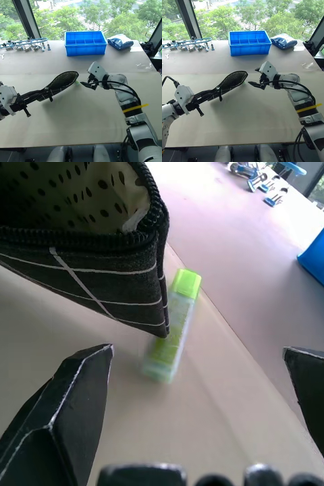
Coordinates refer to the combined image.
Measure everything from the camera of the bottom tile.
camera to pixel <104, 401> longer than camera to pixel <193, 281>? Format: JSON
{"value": false}

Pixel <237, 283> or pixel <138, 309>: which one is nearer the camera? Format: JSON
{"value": "pixel <138, 309>"}

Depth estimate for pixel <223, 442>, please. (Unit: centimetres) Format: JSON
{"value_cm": 16.9}

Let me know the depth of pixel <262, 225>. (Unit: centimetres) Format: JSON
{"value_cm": 40.5}

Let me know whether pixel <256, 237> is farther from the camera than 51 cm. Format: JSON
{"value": false}

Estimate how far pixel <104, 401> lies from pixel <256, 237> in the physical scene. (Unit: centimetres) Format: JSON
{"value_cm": 35.7}

